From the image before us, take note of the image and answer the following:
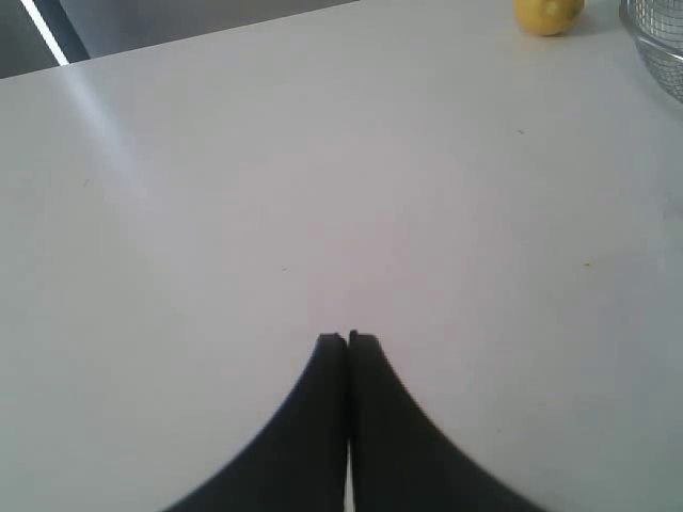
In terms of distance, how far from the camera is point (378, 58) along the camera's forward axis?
53.4 centimetres

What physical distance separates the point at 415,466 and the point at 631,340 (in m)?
0.210

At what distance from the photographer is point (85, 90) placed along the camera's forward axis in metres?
0.618

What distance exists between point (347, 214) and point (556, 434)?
183 mm

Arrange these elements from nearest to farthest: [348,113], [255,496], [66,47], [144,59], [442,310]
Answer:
[255,496], [442,310], [348,113], [144,59], [66,47]

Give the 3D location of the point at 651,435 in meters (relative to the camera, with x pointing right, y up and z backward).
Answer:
(0.121, -0.079, -0.206)

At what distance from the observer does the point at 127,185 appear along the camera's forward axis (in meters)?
0.429

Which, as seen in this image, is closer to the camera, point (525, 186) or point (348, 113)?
point (525, 186)

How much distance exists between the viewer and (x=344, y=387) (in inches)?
3.61

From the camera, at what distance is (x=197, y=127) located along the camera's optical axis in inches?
19.22

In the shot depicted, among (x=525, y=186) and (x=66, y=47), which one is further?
(x=66, y=47)

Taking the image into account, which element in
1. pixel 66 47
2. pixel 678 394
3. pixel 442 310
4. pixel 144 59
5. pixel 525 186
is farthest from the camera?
pixel 66 47

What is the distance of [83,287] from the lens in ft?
1.113

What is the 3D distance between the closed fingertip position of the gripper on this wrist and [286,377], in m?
0.146

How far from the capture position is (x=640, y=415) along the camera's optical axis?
213mm

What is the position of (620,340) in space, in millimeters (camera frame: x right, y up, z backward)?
(127, -49, -240)

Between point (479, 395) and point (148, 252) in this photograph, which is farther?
point (148, 252)

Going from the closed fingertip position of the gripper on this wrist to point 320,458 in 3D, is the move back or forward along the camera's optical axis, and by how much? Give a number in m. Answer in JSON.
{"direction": "back", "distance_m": 0.048}

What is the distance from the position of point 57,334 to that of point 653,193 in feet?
1.174

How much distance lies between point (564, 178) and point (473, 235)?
0.077 m

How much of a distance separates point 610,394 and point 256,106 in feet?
1.273

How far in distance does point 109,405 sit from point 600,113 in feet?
1.208

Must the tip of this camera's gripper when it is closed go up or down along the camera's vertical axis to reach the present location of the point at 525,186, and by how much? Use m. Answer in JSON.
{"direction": "up", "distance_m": 0.061}

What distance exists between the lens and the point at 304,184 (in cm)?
38.4

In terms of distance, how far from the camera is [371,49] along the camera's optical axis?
1.818ft

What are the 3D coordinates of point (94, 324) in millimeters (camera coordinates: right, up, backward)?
(-144, -54, -311)

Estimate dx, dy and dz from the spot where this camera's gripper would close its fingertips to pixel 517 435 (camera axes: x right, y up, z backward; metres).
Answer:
(0.070, -0.051, -0.096)
